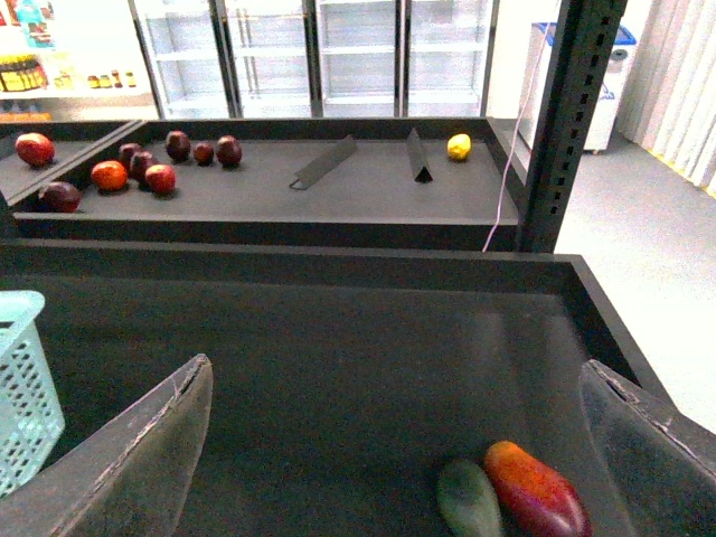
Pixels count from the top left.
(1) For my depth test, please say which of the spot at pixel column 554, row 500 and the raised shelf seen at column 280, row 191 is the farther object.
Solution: The raised shelf seen at column 280, row 191 is more distant.
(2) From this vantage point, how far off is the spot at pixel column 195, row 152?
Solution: I'd say 133 centimetres.
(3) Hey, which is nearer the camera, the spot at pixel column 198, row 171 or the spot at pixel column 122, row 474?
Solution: The spot at pixel column 122, row 474 sits closer.
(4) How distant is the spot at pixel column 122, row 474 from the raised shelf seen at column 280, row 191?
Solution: Looks like 114 centimetres.
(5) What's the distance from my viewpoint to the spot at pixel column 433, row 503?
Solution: Its depth is about 48 centimetres.
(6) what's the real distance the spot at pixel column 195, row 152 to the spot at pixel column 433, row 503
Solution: 120 centimetres or so.
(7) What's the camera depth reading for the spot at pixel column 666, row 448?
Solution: Roughly 7 centimetres.
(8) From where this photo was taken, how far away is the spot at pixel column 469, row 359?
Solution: About 66 centimetres.
